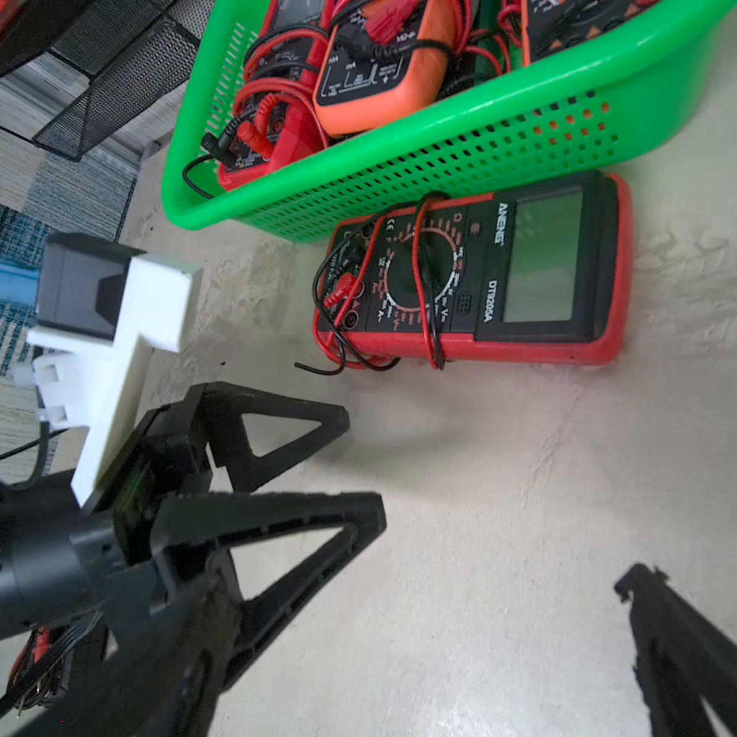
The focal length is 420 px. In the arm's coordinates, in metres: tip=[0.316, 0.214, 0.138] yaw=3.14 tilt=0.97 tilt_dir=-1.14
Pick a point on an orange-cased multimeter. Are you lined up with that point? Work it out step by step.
Orange-cased multimeter: at (378, 80)
Spot straight below the gripper: (566, 574)
Gap right in the picture ≈ -0.047 m
Gap up in the picture ≈ 0.227 m
Picture right, in the arm's axes = (cos(yaw), sin(yaw)) = (cos(3.14), sin(3.14)) = (-1.000, 0.002)
Picture up, in the arm's axes = (-sin(yaw), cos(yaw)) = (-0.002, -1.000)
Move = gap right × picture right + gap up × picture up = -0.047 × (-1.000, 0.002) + 0.227 × (-0.002, -1.000) = (0.047, -0.227) m
New position = tip + move = (0.316, 0.214) + (0.047, -0.227) = (0.363, -0.013) m
Length of the move = √(0.047² + (-0.227)²) = 0.232 m
Lined up (within 0.02 m)? 0.232 ≥ 0.02, so no
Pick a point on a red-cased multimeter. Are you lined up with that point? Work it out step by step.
Red-cased multimeter: at (526, 249)
Spot straight below the gripper: (566, 574)
Gap right in the picture ≈ 0.007 m, after correcting for the viewing angle (in raw pixels, the point is left of the landing spot)
Gap up in the picture ≈ 0.139 m
Picture right, in the arm's axes = (cos(yaw), sin(yaw)) = (cos(3.14), sin(3.14)) = (-1.000, 0.002)
Picture up, in the arm's axes = (-sin(yaw), cos(yaw)) = (-0.002, -1.000)
Move = gap right × picture right + gap up × picture up = 0.007 × (-1.000, 0.002) + 0.139 × (-0.002, -1.000) = (-0.007, -0.139) m
New position = tip + move = (0.316, 0.214) + (-0.007, -0.139) = (0.309, 0.075) m
Length of the move = √((-0.007)² + (-0.139)²) = 0.139 m
Lined up (within 0.02 m)? 0.139 ≥ 0.02, so no
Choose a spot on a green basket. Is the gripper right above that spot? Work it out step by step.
Green basket: at (599, 103)
Spot straight below the gripper: (566, 574)
Gap right in the picture ≈ 0.053 m
Gap up in the picture ≈ 0.172 m
Picture right, in the arm's axes = (cos(yaw), sin(yaw)) = (cos(3.14), sin(3.14)) = (-1.000, 0.002)
Picture up, in the arm's axes = (-sin(yaw), cos(yaw)) = (-0.002, -1.000)
Move = gap right × picture right + gap up × picture up = 0.053 × (-1.000, 0.002) + 0.172 × (-0.002, -1.000) = (-0.053, -0.172) m
New position = tip + move = (0.316, 0.214) + (-0.053, -0.172) = (0.263, 0.042) m
Length of the move = √((-0.053)² + (-0.172)²) = 0.180 m
Lined up (within 0.02 m)? 0.180 ≥ 0.02, so no
